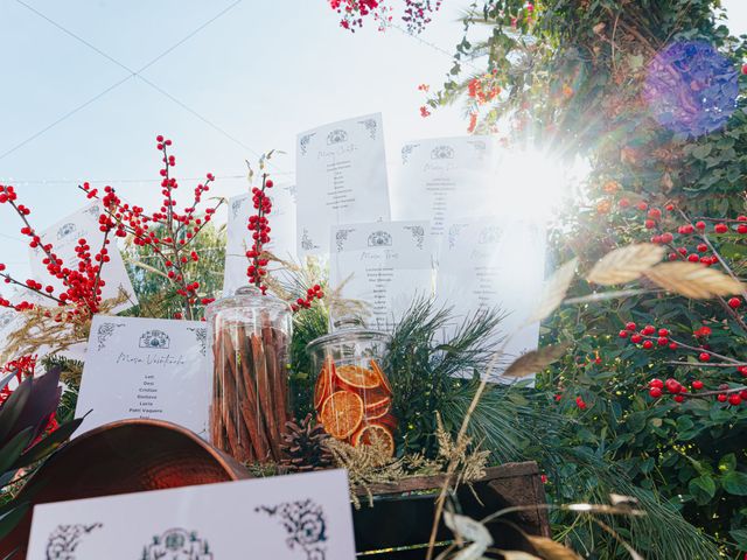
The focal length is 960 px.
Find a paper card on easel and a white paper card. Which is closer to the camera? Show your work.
Paper card on easel: pixel (145, 372), depth ≈ 120.9 cm
White paper card: pixel (494, 275), depth ≈ 133.7 cm
Depths: 120.9 < 133.7
Closer: paper card on easel
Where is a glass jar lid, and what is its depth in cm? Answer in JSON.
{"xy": [348, 335], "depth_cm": 116.0}
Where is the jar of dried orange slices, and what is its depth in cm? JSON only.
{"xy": [354, 386], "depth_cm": 109.5}
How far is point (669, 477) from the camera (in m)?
1.410
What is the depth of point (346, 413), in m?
1.084
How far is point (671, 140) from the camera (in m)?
1.727
